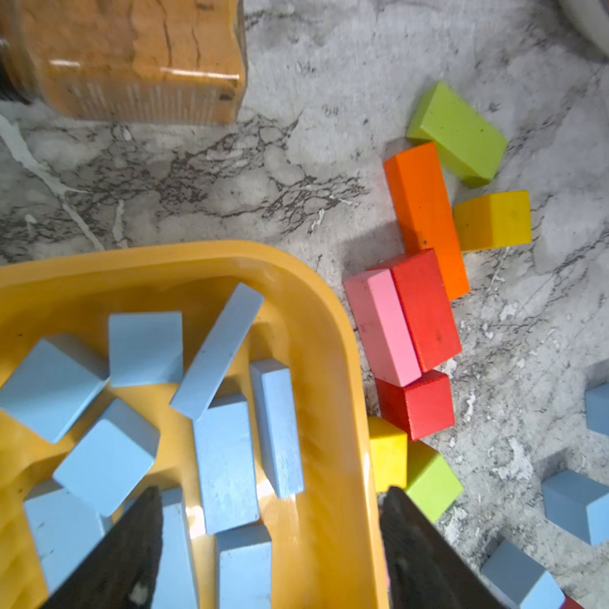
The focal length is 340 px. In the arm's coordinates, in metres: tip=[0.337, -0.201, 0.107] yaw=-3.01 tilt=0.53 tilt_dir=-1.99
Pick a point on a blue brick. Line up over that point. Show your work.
Blue brick: at (224, 438)
Where the gripper would land: (222, 416)
Gap right in the image ≈ 0.001 m
Gap up in the image ≈ -0.011 m
Image right, in the arm's axes = (cos(yaw), sin(yaw)) = (cos(-3.01), sin(-3.01)) = (-0.991, -0.131)
Image up, in the arm's axes = (-sin(yaw), cos(yaw)) = (0.131, -0.991)
Move = gap right × image right + gap up × image up = 0.001 × (-0.991, -0.131) + (-0.011) × (0.131, -0.991) = (-0.002, 0.011) m
Goal = tip + move = (0.337, -0.201) + (-0.002, 0.011) = (0.335, -0.190) m
Distance to move = √((-0.002)² + 0.011²) = 0.011 m
Already lined up (within 0.02 m)? 0.011 < 0.02, so yes
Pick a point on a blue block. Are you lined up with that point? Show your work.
Blue block: at (58, 379)
Where the gripper would land: (222, 416)
Gap right in the image ≈ -0.067 m
Gap up in the image ≈ 0.024 m
Image right, in the arm's axes = (cos(yaw), sin(yaw)) = (cos(-3.01), sin(-3.01)) = (-0.991, -0.131)
Image up, in the arm's axes = (-sin(yaw), cos(yaw)) = (0.131, -0.991)
Move = gap right × image right + gap up × image up = -0.067 × (-0.991, -0.131) + 0.024 × (0.131, -0.991) = (0.070, -0.015) m
Goal = tip + move = (0.337, -0.201) + (0.070, -0.015) = (0.407, -0.216) m
Distance to move = √(0.070² + (-0.015)²) = 0.072 m
Lined up (within 0.02 m)? 0.072 ≥ 0.02, so no
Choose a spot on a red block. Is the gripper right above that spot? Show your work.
Red block: at (416, 407)
Where the gripper would land: (222, 416)
Gap right in the image ≈ 0.104 m
Gap up in the image ≈ -0.002 m
Image right, in the arm's axes = (cos(yaw), sin(yaw)) = (cos(-3.01), sin(-3.01)) = (-0.991, -0.131)
Image up, in the arm's axes = (-sin(yaw), cos(yaw)) = (0.131, -0.991)
Move = gap right × image right + gap up × image up = 0.104 × (-0.991, -0.131) + (-0.002) × (0.131, -0.991) = (-0.103, -0.012) m
Goal = tip + move = (0.337, -0.201) + (-0.103, -0.012) = (0.234, -0.213) m
Distance to move = √((-0.103)² + (-0.012)²) = 0.104 m
Lined up (within 0.02 m)? 0.104 ≥ 0.02, so no
